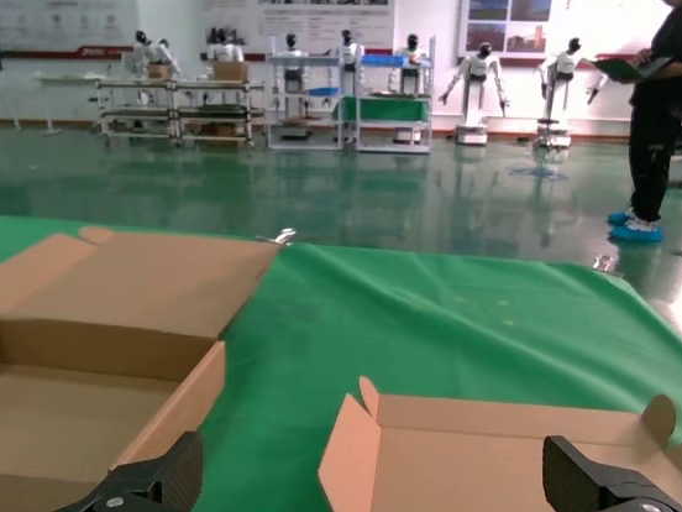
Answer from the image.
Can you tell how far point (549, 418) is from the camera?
Roughly 0.45 meters from the viewpoint.
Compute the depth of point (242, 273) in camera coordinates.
I'd estimate 0.56 meters.
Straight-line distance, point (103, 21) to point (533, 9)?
Estimated: 4.77 meters.
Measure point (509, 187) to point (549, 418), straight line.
That's roughly 3.85 meters.
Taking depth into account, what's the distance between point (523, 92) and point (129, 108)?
~4.40 meters
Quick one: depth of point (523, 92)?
Point (523, 92) sits about 5.33 meters away.
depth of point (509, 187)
Point (509, 187) sits about 4.02 meters away.
